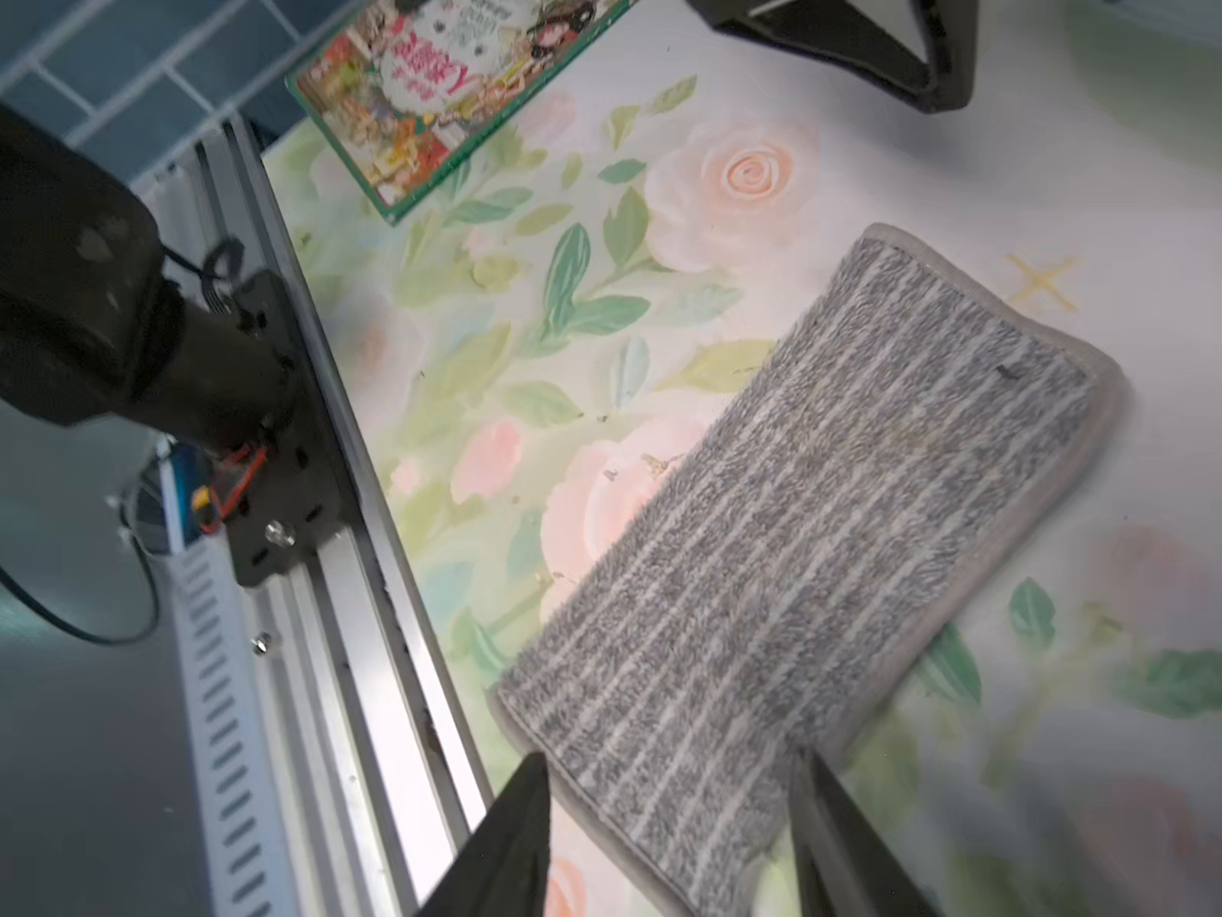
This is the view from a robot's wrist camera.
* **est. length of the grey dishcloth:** 0.25 meters.
